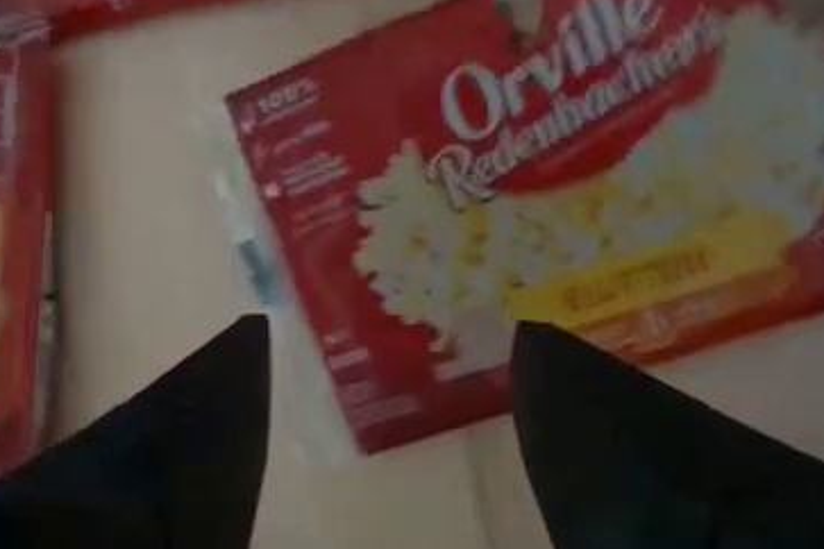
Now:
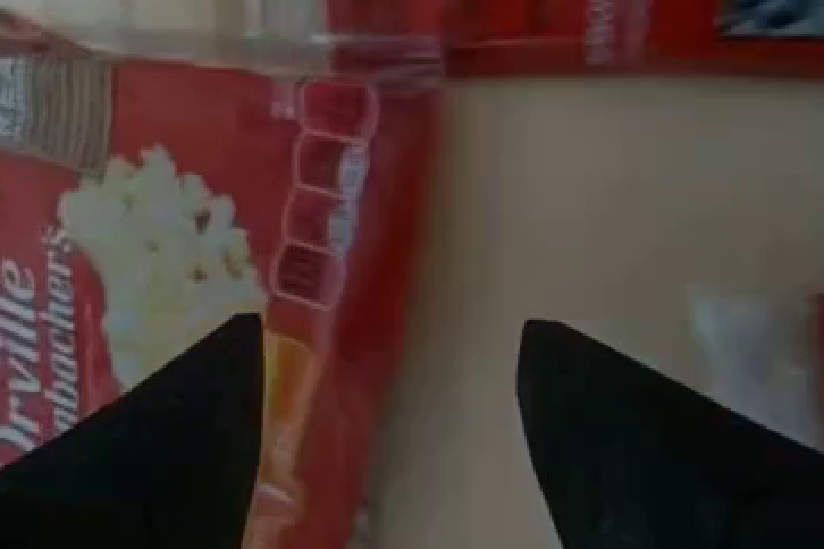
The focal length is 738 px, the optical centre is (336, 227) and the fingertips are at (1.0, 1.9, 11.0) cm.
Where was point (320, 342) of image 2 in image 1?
[4, 199]
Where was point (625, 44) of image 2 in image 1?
out of view
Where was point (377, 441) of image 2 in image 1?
[49, 251]
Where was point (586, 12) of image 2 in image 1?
out of view
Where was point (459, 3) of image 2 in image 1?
out of view
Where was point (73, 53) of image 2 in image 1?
out of view
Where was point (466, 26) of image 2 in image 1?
[52, 2]
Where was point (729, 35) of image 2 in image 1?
out of view
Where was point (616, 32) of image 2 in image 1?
out of view
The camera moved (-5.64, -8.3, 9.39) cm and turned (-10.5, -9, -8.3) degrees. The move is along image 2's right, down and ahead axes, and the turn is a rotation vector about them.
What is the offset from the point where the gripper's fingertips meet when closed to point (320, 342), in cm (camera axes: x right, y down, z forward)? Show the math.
Match in image 1: (4, 199)
Lens distortion: small
With the camera's turn undone = (4, 199) rotated by (10.5, 9, 8.3) degrees = (145, 28)
Shift in y = 28 - 342 = -314 px
Pixels from centre = 28 - 227 = -199 px
Depth = (focal length * move down - pixels from centre * move ahead) / shift = (738 * (-8.3) - (-199) * 9.39) / (-314) = (-6125.4 - (-1868.61)) / (-314) = -4256.79 / (-314) = 13.6 cm
Right of the camera = (x - centre x) * depth / focal length = (320 - 336) * 13.6 / 738 = -0.3 cm
Down from the camera = (y - centre y) * depth / focal length = (342 - 227) * 13.6 / 738 = 2.1 cm
From the fingertips = (right, down, depth) - fingertips = (-0.3, 2.1, 13.6) - (1.0, 1.9, 11.0) = (-1.3, 0.2, 2.6) cm
Between the fingers? no
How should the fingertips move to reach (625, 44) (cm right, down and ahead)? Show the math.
Match in image 1: out of view, so can't triangulate
Depth by eye ≈ 10.1 cm
Right of the camera = (x - centre x) * depth / focal length = (625 - 336) * 10.1 / 738 = 4.0 cm
Down from the camera = (y - centre y) * depth / focal length = (44 - 227) * 10.1 / 738 = -2.5 cm
From the fingertips = (right, down, depth) - fingertips = (4.0, -2.5, 10.1) - (1.0, 1.9, 11.0) = (3.0, -4.4, -0.9) cm
Between the fingers? no
